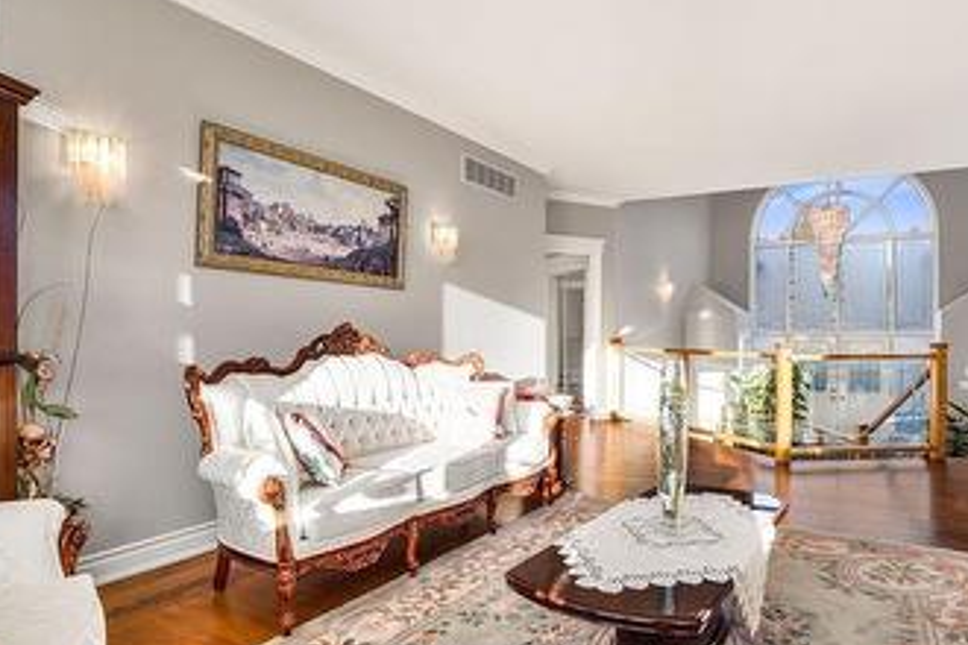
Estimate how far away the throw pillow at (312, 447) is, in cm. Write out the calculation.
Endpoints: (285, 408), (334, 484)
Actual size ≈ 39.0 cm
Size in the image = sqrt((334 - 285)^2 + (484 - 408)^2) = 90 px
Focal length ≈ 610 px
Distance = focal length * actual size / size in the image = 610 * 39.0 / 90 = 264.3 cm
